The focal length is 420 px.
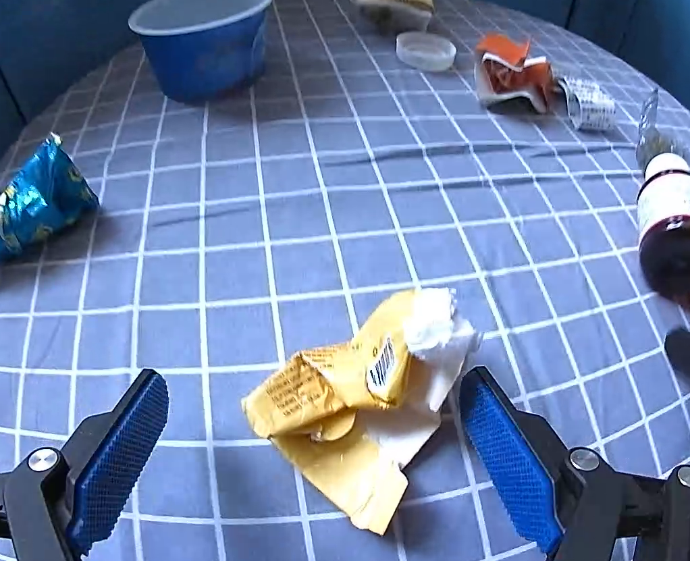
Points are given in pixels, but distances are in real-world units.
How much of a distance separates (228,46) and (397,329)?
17.5cm

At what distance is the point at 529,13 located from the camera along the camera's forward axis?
658 mm

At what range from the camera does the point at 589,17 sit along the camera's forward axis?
0.856 meters

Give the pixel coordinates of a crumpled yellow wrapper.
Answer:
(348, 408)

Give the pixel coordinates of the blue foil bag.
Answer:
(25, 206)

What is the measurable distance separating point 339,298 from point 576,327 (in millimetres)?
98

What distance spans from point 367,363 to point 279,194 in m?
0.094

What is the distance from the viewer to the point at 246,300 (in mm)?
152

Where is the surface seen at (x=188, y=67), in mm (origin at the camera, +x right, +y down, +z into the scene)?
(-84, -117, 195)

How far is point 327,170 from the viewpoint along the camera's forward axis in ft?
0.623

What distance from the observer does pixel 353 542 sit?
10.9 centimetres

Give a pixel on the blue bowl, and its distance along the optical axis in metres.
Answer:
(206, 36), 0.180 metres

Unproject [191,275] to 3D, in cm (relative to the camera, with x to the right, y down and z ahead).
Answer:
(-6.0, -0.2, 15.6)

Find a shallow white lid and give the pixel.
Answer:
[425,50]

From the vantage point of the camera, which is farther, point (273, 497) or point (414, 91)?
point (414, 91)

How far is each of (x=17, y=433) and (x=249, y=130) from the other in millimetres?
181

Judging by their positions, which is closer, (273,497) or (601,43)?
(273,497)

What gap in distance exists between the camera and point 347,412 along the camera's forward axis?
12.1 cm

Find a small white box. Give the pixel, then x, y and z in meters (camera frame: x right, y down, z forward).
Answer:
[591, 106], at (0.158, -0.107, 0.213)

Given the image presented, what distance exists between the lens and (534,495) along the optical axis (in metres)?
0.070

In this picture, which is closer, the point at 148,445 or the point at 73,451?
the point at 73,451

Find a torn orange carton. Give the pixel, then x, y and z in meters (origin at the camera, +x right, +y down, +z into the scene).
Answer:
[508,71], at (0.100, -0.123, 0.213)

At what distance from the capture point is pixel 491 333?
149 mm
